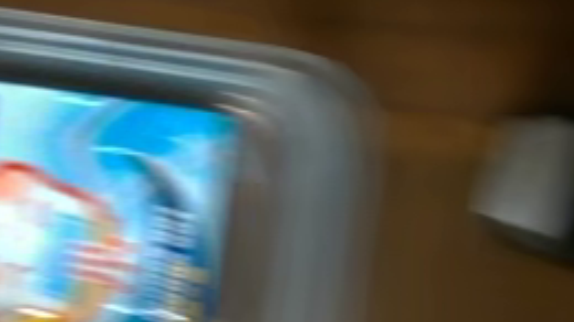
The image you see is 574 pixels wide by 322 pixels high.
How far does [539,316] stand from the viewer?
28.8 centimetres

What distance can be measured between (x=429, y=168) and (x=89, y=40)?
13.6 cm

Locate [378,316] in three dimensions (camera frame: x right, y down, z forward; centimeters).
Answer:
(3.4, 6.0, 28.1)

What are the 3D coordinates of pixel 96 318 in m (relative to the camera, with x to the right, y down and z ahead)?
(-0.066, 0.054, 0.237)

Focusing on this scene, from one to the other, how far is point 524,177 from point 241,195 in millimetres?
97

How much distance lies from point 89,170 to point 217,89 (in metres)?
0.06

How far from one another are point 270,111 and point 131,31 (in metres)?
0.06

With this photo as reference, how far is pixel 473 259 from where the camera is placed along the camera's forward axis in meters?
0.28

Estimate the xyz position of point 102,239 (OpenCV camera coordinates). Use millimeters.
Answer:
(-62, 26, 235)

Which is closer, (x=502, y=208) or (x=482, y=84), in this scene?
(x=502, y=208)

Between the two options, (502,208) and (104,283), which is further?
(502,208)

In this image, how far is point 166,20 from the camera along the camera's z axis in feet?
0.88

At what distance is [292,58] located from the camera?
27.4cm

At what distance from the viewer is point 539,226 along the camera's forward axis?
9.13 inches

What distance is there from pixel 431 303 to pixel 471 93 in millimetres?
80

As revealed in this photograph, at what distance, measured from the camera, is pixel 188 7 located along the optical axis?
26.8cm

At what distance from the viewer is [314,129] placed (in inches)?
10.84

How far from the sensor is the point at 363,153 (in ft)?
0.91

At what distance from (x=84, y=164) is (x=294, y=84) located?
0.09 m

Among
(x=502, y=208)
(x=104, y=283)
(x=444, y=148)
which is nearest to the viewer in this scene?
(x=104, y=283)

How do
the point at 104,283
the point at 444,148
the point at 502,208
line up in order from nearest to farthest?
the point at 104,283 < the point at 502,208 < the point at 444,148

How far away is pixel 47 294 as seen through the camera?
23.4cm

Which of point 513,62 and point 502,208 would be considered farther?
point 513,62
